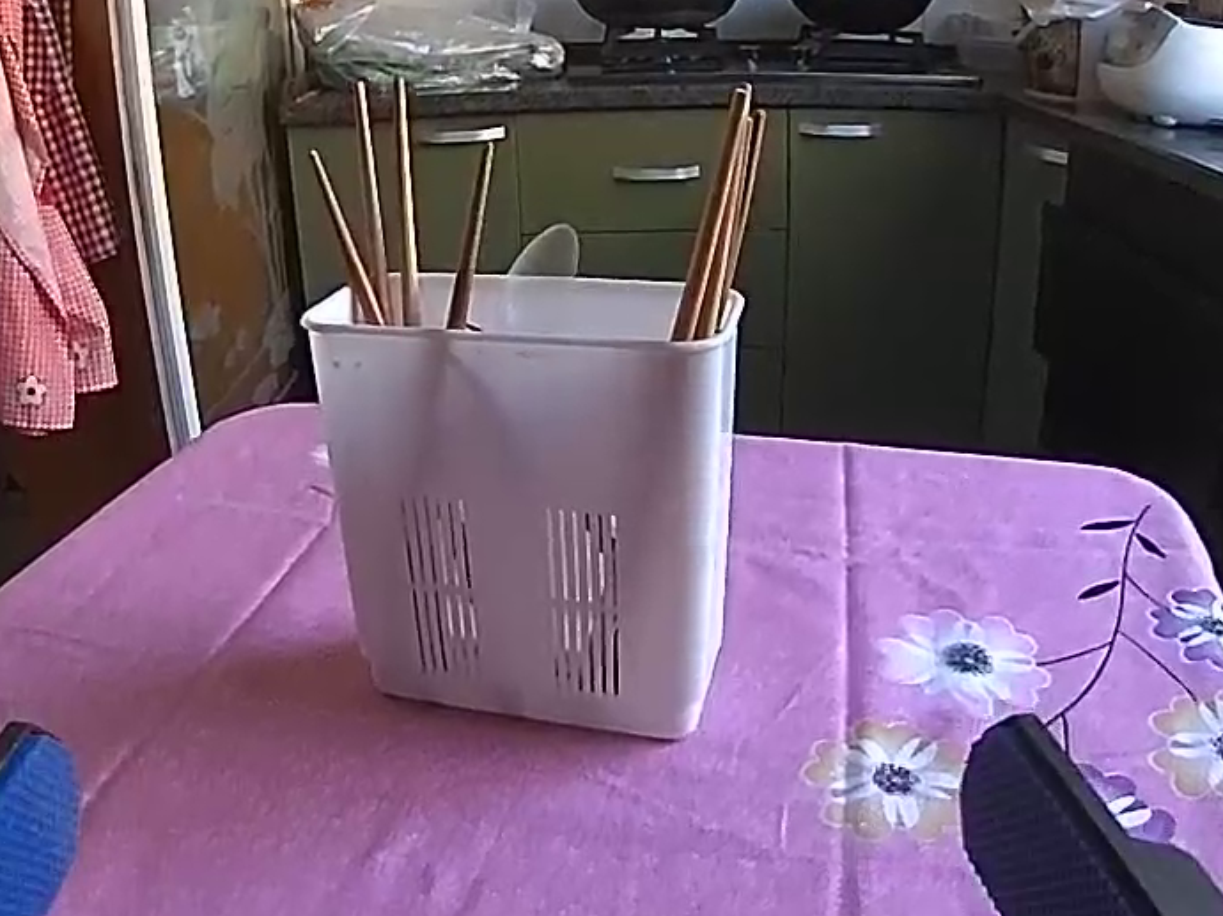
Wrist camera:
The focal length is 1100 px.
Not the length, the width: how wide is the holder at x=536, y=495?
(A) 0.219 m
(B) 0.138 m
B
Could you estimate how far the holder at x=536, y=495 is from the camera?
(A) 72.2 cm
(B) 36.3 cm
B
